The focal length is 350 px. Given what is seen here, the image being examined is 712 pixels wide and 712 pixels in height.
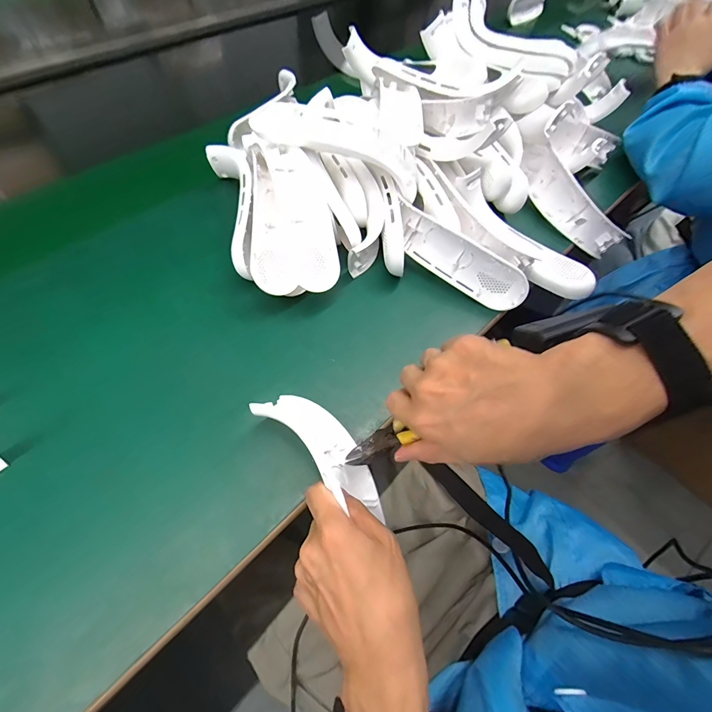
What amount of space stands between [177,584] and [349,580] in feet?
0.434

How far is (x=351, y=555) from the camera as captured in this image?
228 mm

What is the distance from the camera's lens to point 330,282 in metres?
0.359

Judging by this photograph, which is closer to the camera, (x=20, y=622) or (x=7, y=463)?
(x=20, y=622)

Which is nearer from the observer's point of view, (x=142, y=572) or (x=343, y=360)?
(x=142, y=572)

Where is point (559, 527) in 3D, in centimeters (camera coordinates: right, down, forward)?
(25.3, 21.3, 44.1)

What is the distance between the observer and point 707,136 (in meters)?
0.430

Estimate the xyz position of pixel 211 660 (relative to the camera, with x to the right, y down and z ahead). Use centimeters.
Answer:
(-34.9, 73.4, 85.4)

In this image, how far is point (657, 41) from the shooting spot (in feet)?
1.908

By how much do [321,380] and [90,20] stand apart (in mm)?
1860

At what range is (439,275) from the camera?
40.9 centimetres

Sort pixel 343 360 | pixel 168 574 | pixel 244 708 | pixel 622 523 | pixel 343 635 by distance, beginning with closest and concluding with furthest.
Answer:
1. pixel 343 635
2. pixel 168 574
3. pixel 343 360
4. pixel 244 708
5. pixel 622 523

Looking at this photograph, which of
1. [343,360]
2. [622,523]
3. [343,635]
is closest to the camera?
[343,635]

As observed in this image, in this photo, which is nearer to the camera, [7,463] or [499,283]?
[7,463]

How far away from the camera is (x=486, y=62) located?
1.651 ft

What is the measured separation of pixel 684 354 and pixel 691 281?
0.160ft

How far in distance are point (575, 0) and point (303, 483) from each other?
1454 millimetres

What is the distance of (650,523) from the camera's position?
3.385ft

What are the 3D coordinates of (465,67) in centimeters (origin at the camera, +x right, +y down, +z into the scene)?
(15.7, -41.5, 51.0)

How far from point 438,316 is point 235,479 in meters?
0.260

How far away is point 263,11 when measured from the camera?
1.623 meters

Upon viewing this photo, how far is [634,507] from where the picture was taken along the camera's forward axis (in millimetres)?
1047

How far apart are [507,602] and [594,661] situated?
0.400 feet
